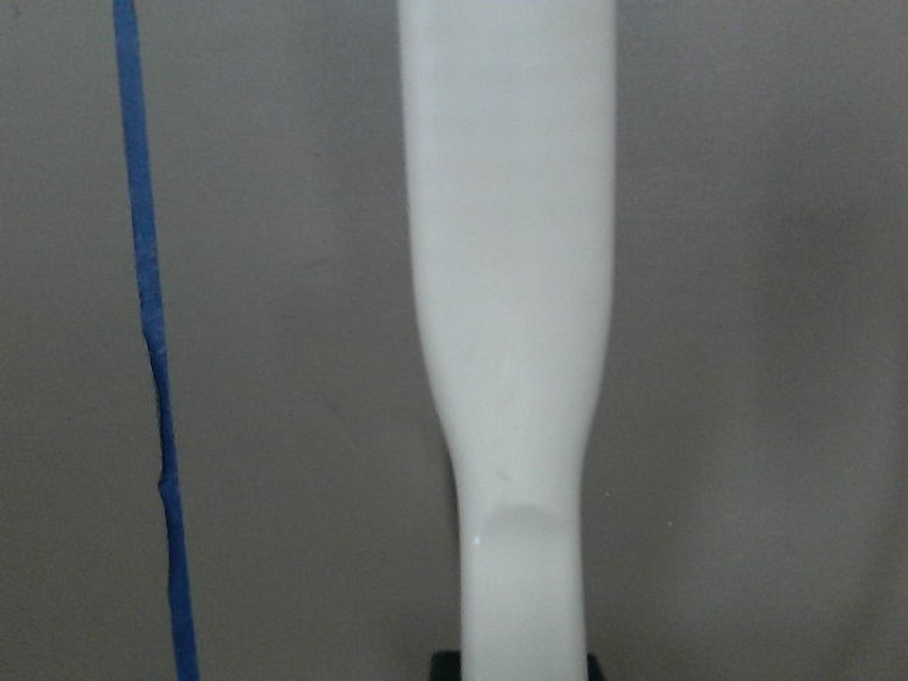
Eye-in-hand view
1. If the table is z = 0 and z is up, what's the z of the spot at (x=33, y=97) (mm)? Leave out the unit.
0
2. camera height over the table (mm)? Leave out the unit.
252
